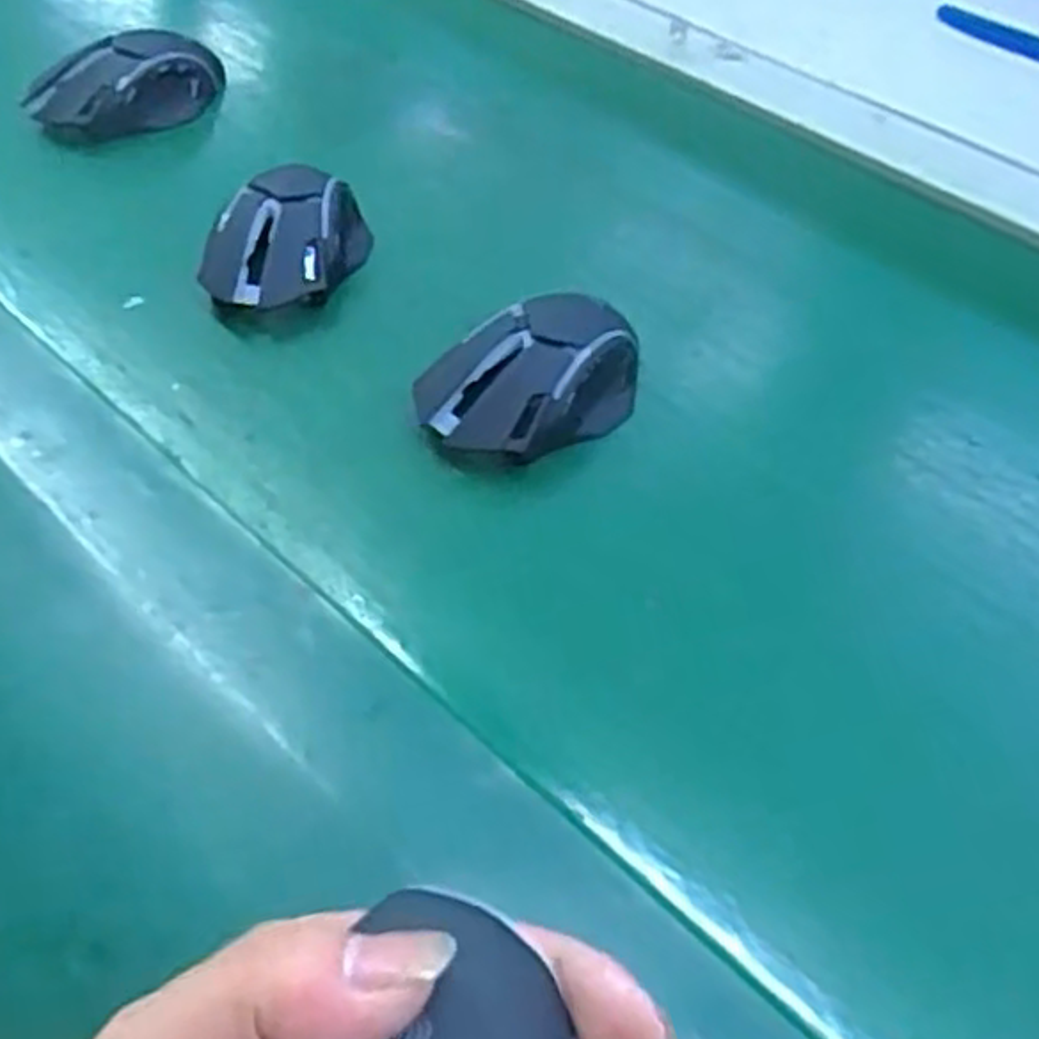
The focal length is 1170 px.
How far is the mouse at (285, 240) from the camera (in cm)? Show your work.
Endpoints: (205, 241), (373, 240)
True size: about 8.2 cm
Size in pixels = sqrt((373 - 205)^2 + (241 - 240)^2) = 168 px
Distance = focal length * true size / size in pixels = 1170 * 8.2 / 168 = 57.1 cm
